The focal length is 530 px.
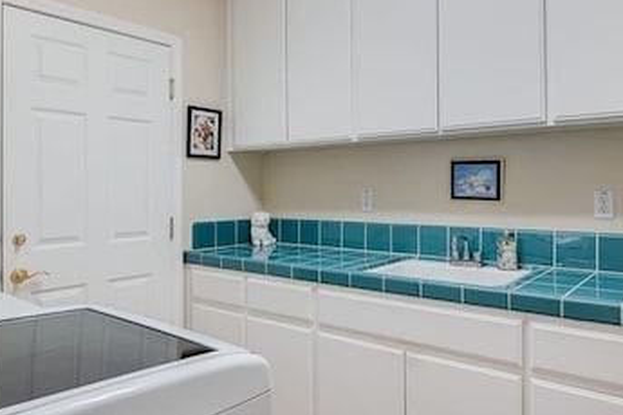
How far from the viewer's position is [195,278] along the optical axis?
2731 millimetres

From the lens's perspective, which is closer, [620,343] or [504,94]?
[620,343]

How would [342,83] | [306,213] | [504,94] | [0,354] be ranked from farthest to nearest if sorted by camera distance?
[306,213] → [342,83] → [504,94] → [0,354]

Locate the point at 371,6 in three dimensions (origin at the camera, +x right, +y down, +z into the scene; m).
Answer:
(0.27, -0.92, 2.38)

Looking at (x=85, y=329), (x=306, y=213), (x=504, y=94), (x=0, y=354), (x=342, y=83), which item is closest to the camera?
(x=0, y=354)

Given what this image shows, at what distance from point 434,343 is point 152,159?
63.0 inches

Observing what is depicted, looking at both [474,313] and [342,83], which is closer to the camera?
[474,313]

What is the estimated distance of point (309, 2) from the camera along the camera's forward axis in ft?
8.57

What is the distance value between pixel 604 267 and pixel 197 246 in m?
1.93

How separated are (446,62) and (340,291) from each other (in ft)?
3.43

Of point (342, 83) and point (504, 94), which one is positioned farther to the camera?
point (342, 83)

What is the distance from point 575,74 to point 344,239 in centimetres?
143

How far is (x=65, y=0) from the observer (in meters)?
2.26

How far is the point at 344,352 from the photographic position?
7.10 ft

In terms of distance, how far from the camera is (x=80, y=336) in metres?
1.07

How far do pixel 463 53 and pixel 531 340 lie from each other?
114 centimetres

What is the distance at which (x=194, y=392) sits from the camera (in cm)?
76

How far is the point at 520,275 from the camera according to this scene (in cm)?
216

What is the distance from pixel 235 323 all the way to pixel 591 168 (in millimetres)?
1716

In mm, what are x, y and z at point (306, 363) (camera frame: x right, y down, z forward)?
(-26, 673, 2291)

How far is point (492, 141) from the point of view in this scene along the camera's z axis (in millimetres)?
2404

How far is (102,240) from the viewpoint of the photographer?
2421 millimetres

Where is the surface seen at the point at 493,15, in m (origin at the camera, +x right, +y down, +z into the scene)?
(0.71, -0.75, 2.04)
